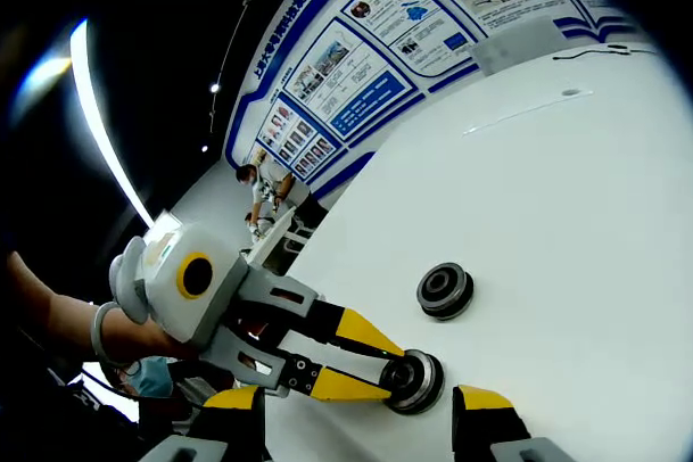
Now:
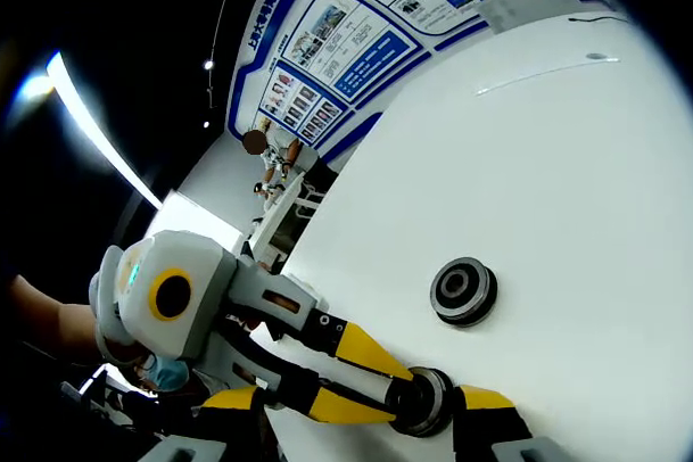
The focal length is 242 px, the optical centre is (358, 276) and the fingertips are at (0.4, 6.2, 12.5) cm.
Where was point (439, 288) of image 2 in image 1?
[425, 286]
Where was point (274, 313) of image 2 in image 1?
[281, 305]
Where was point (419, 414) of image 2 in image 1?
[411, 389]
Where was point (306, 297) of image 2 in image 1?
[309, 291]
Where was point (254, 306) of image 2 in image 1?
[262, 301]
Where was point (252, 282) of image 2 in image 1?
[261, 282]
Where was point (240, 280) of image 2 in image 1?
[250, 281]
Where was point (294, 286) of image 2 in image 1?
[298, 283]
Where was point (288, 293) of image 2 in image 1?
[293, 288]
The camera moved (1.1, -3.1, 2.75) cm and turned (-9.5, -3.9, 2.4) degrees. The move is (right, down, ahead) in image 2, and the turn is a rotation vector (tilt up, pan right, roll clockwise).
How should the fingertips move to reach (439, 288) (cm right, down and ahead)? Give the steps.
Match in image 1: (425, 286)
Lens distortion: small
Corrected for the turn = (425, 286) rotated by (9.5, 3.9, -2.4) degrees = (443, 242)
Parallax in y = 242 − 288 = -46 px
Pixels from centre = 242 − 276 = -34 px
Depth = (focal length × move down − pixels from centre × move ahead) ÷ parallax = (242 × (-3.1) − (-34) × 2.75) ÷ (-46) = (-750.2 − (-93.5)) ÷ (-46) = -656.7 ÷ (-46) = 14.3 cm
Right of the camera ≈ 5.0 cm
Down from the camera ≈ 0.7 cm
From the fingertips = (right, down, depth) − fingertips = (5.0, 0.7, 14.3) − (0.4, 6.2, 12.5) = (4.6, -5.5, 1.8) cm
Between the fingers? no
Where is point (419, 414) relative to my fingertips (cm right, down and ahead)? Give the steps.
Match in image 1: (411, 389)
Lens distortion: too large to triangulate
Depth by eye ≈ 11.1 cm
Right of the camera ≈ 3.3 cm
Down from the camera ≈ 7.3 cm
From the fingertips = (right, down, depth) − fingertips = (3.3, 7.3, 11.1) − (0.4, 6.2, 12.5) = (2.9, 1.1, -1.4) cm
Between the fingers? maybe
